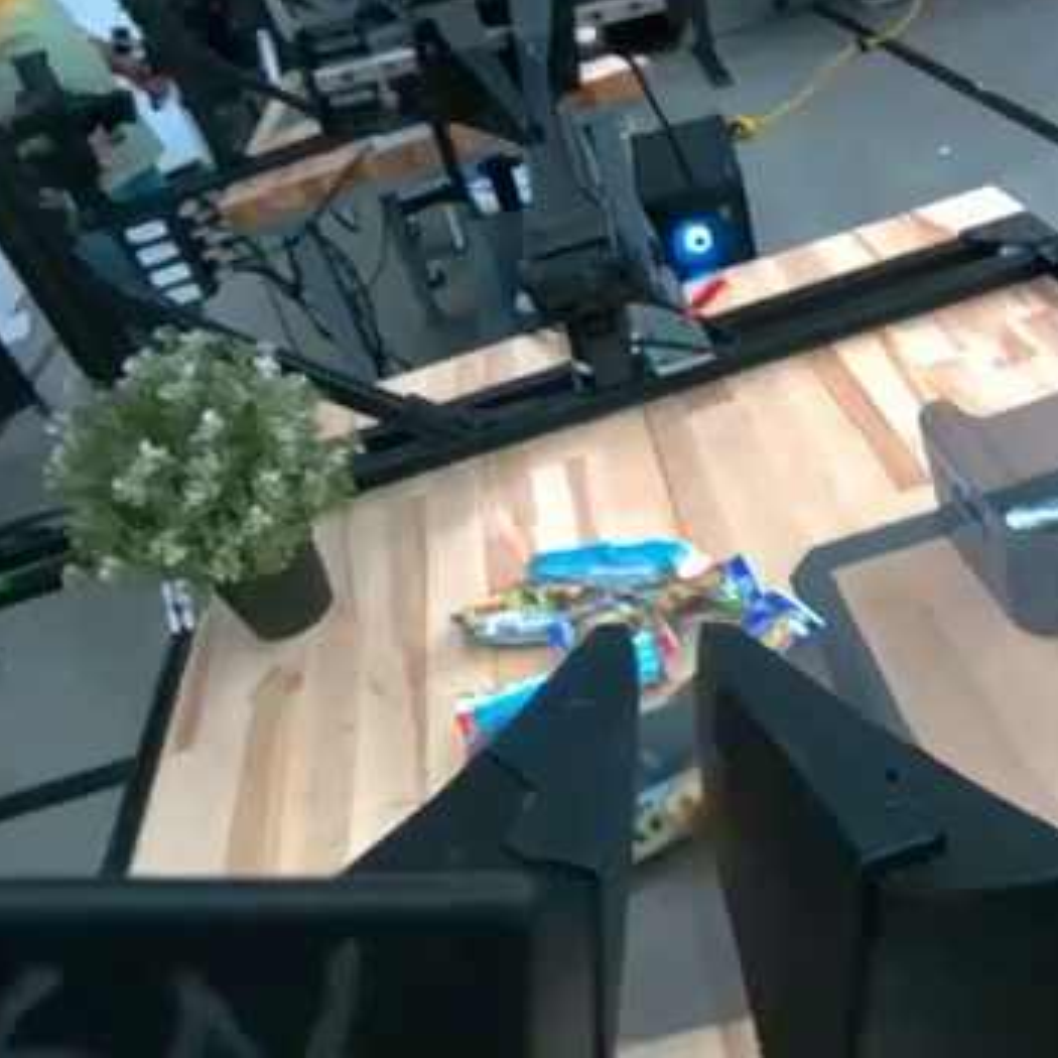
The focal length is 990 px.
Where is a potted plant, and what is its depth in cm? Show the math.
Pixel: (194, 470)
Opposite edges: (53, 426), (324, 511)
Size in the image = sqrt((324 - 53)^2 + (511 - 426)^2) = 284 px
True size ≈ 17.4 cm
Depth = focal length * true size / size in the image = 990 * 17.4 / 284 = 60.7 cm
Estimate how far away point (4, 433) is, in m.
3.249
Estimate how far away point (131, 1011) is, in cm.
3.4
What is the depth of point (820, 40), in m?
4.219
